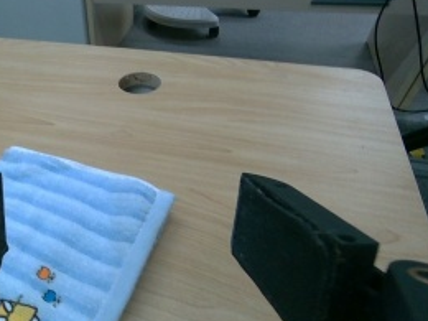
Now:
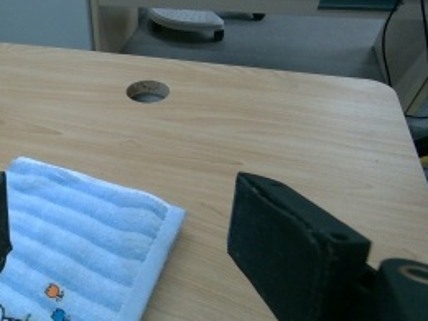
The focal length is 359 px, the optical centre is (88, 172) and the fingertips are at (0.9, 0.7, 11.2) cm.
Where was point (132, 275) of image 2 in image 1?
[122, 257]
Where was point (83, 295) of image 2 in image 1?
[73, 277]
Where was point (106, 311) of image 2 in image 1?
[96, 292]
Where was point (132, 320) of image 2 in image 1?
[121, 299]
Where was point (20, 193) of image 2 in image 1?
[13, 181]
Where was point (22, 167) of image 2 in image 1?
[14, 156]
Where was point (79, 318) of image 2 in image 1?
[70, 298]
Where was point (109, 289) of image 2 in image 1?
[99, 270]
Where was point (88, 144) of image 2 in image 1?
[80, 133]
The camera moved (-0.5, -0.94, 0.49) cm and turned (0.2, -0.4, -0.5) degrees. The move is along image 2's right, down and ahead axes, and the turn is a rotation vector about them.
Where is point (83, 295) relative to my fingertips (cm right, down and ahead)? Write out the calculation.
Same point in image 1: (73, 277)
Lens distortion: small
With the camera's turn undone = (73, 277) rotated by (-0.2, 0.4, 0.5) degrees = (75, 278)
Parallax in y = 278 - 295 = -17 px
Pixels from centre = 278 - 172 = 106 px
Depth = (focal length * move down - pixels from centre * move ahead) / parallax = (359 * (-0.94) - 106 * 0.49) / (-17) = (-337.46 - 51.94) / (-17) = -389.4 / (-17) = 22.9 cm
Right of the camera = (x - centre x) * depth / focal length = (83 - 88) * 22.9 / 359 = -0.3 cm
Down from the camera = (y - centre y) * depth / focal length = (295 - 172) * 22.9 / 359 = 7.8 cm
Offset = (right, down, depth) - fingertips = (-0.3, 7.8, 22.9) - (0.9, 0.7, 11.2) = (-1.2, 7.1, 11.7) cm
Between the fingers? no
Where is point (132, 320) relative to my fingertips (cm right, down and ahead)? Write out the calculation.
Same point in image 1: (121, 299)
Lens distortion: small
With the camera's turn undone = (121, 299) rotated by (-0.2, 0.4, 0.5) degrees = (122, 301)
Parallax in y = 301 - 320 = -19 px
Pixels from centre = 301 - 172 = 129 px
Depth = (focal length * move down - pixels from centre * move ahead) / parallax = (359 * (-0.94) - 129 * 0.49) / (-19) = (-337.46 - 63.21) / (-19) = -400.67 / (-19) = 21.1 cm
Right of the camera = (x - centre x) * depth / focal length = (132 - 88) * 21.1 / 359 = 2.6 cm
Down from the camera = (y - centre y) * depth / focal length = (320 - 172) * 21.1 / 359 = 8.7 cm
Offset = (right, down, depth) - fingertips = (2.6, 8.7, 21.1) - (0.9, 0.7, 11.2) = (1.7, 8.0, 9.9) cm
Between the fingers? no
